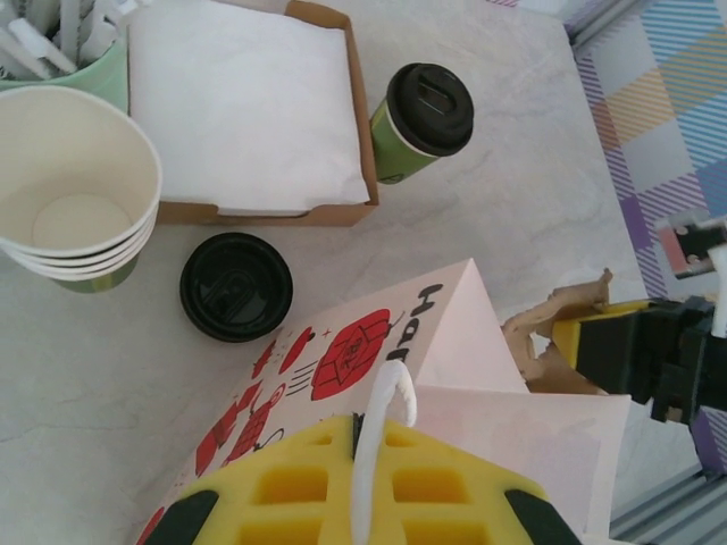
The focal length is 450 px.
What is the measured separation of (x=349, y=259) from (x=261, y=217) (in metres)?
0.100

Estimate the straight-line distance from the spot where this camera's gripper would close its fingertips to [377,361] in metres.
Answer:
0.085

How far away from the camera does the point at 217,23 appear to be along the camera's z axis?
1.312 ft

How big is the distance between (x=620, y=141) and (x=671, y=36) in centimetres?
15.7

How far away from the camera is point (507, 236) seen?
0.554 metres

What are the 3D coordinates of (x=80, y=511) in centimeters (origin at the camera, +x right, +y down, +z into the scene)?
(-19.4, 16.6, 30.9)

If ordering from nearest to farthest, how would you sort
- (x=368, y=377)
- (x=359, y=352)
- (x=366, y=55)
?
(x=368, y=377), (x=359, y=352), (x=366, y=55)

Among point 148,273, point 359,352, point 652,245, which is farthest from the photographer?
point 652,245

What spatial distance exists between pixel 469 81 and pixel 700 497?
0.641m

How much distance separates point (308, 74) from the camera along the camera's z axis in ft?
1.408

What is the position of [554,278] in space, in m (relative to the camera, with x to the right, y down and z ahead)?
(0.255, 0.006, 0.573)

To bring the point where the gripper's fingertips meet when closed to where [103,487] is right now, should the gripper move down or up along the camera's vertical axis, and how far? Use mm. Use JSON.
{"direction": "down", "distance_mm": 119}

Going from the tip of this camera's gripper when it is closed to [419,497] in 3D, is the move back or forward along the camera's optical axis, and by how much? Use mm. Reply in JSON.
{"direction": "back", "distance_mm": 20}

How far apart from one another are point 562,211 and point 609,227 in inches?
3.81

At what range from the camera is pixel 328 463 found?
0.071 metres

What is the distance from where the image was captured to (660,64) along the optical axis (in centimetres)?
67.8

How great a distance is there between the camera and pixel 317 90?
1.409 ft

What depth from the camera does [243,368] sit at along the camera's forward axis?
0.380 meters

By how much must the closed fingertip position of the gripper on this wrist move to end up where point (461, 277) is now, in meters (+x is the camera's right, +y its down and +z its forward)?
(0.040, -0.034, 0.079)

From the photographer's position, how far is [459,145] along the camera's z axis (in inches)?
15.55

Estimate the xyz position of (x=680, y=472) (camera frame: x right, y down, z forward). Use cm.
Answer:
(43.5, 26.7, 59.3)

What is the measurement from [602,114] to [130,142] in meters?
0.783

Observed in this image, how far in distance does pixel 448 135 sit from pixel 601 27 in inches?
21.85

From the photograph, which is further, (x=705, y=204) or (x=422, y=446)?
(x=705, y=204)

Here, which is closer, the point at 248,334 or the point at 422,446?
the point at 422,446

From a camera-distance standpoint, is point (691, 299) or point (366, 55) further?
point (366, 55)

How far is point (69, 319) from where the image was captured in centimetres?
33.3
